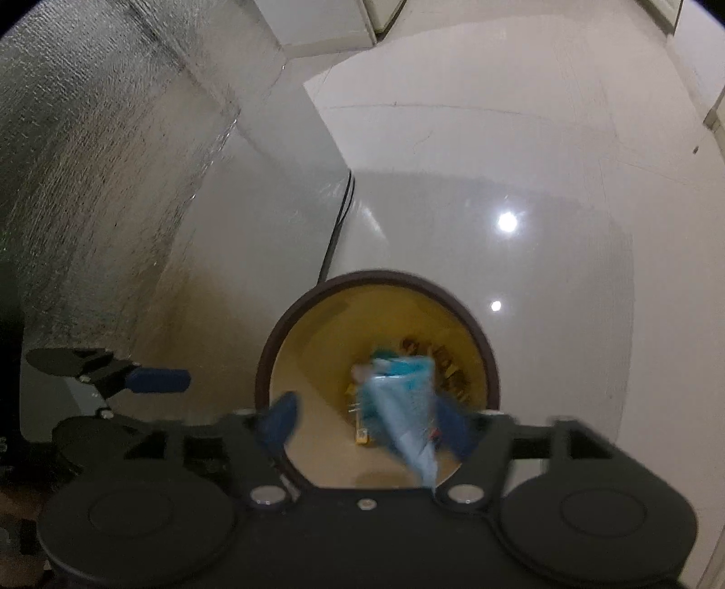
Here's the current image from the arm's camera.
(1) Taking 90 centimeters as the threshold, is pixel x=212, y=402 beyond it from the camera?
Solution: No.
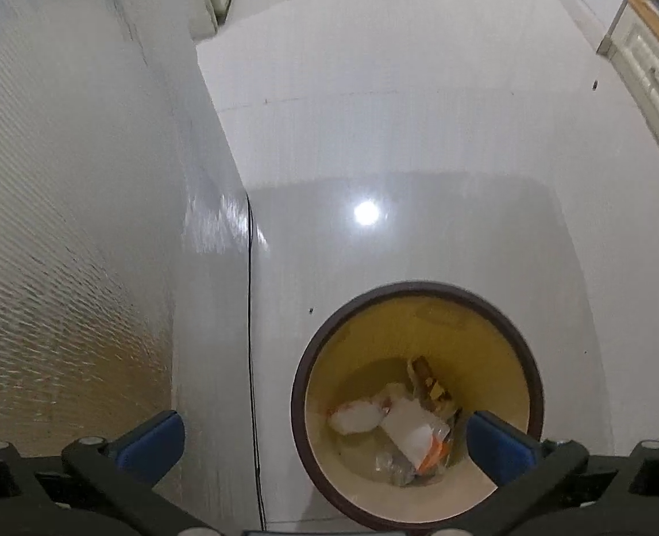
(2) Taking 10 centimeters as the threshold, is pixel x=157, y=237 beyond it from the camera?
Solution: Yes.
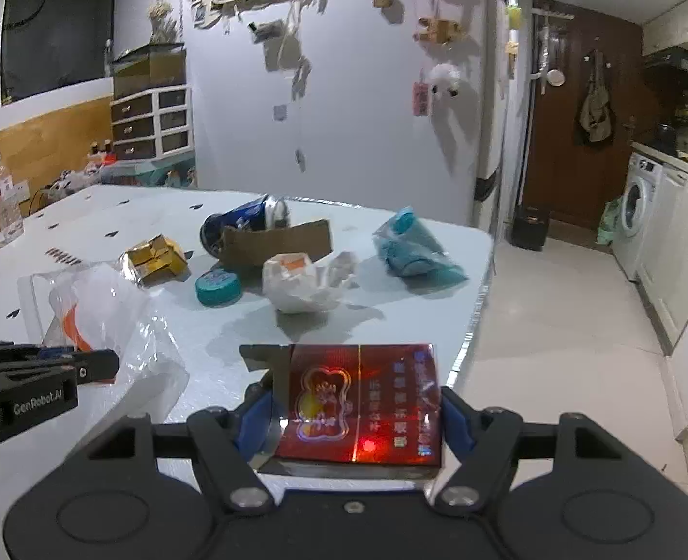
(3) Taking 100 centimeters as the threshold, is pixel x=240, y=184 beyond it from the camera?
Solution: Yes.
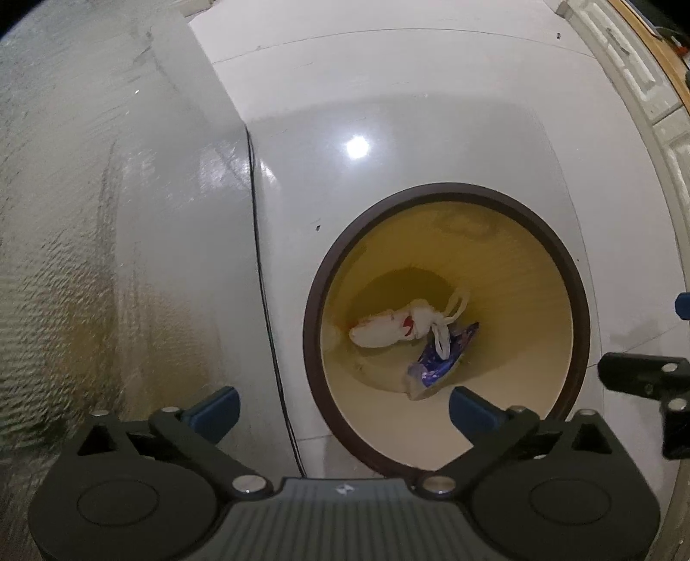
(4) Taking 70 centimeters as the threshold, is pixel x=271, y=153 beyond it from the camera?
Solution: No.
